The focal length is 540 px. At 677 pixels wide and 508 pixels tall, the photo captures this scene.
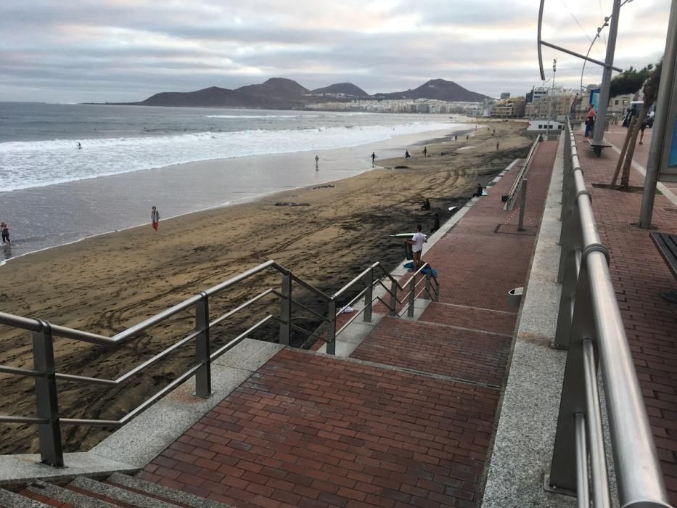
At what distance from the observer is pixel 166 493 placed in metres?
3.06

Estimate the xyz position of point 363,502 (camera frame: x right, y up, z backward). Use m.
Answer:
(0.14, -1.46, -3.16)

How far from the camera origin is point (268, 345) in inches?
207

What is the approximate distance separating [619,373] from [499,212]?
64.4ft

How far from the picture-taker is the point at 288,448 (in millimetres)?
3670

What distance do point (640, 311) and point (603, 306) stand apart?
3.30m

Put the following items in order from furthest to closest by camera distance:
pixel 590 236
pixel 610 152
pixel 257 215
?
1. pixel 257 215
2. pixel 610 152
3. pixel 590 236

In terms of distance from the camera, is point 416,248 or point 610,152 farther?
point 610,152

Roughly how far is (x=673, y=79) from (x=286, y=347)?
5.13 meters

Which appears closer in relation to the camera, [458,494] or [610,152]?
[458,494]

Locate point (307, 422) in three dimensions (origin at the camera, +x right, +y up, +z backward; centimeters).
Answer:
(-23, -125, -397)

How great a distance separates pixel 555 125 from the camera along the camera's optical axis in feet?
199

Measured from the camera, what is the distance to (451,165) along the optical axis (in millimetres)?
42688

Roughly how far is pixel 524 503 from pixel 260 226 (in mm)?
19564

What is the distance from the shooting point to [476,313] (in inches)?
370

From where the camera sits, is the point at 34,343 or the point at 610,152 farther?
the point at 610,152

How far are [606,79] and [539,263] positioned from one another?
45.4ft

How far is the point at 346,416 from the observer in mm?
4066

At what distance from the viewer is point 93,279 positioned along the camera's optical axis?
15070mm

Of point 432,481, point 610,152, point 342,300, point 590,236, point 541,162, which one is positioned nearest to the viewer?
point 590,236

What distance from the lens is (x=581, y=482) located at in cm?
162

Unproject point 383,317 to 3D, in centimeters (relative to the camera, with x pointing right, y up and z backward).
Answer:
(67, -94, -798)

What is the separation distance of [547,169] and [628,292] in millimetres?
24793
